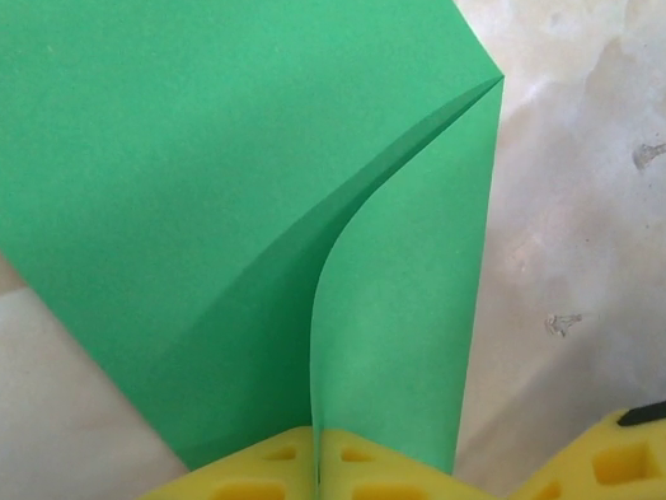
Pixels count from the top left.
* **the surface at [176, 46] depth from viewpoint:** 0.084 m.
* **the surface at [305, 417] ↔ the surface at [176, 46] distance:** 0.069 m.
* **distance from the surface at [398, 269] to the surface at [313, 340]:** 0.022 m.
* **true distance the surface at [47, 258] to the surface at [164, 353]:** 0.023 m.
* **distance from camera to the surface at [305, 417]:** 0.093 m.
* **deeper object, the surface at [398, 269] vs the surface at [47, 258]:** The surface at [398, 269].
